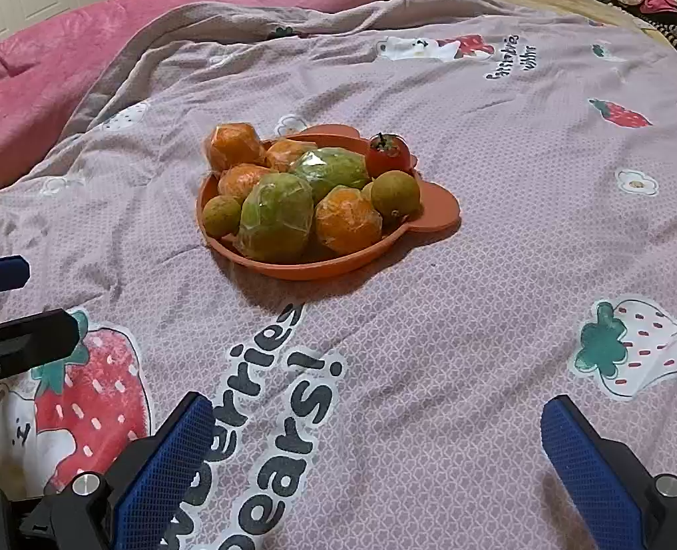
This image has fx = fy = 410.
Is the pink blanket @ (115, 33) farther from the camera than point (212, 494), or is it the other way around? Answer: pink blanket @ (115, 33)
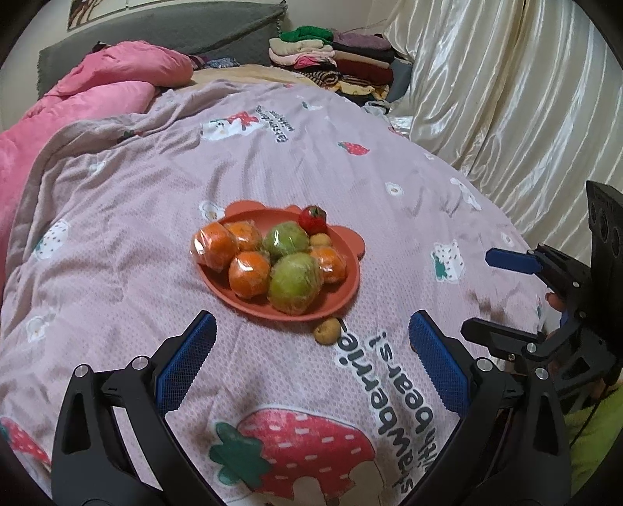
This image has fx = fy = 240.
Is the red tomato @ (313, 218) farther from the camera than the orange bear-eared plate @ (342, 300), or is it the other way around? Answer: red tomato
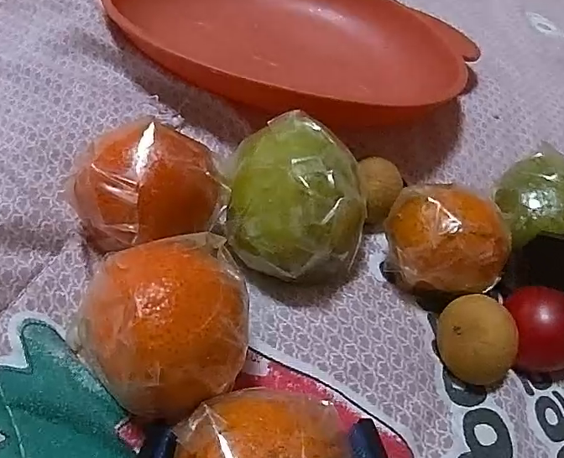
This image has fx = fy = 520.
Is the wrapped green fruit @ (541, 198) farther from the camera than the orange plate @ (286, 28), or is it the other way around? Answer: orange plate
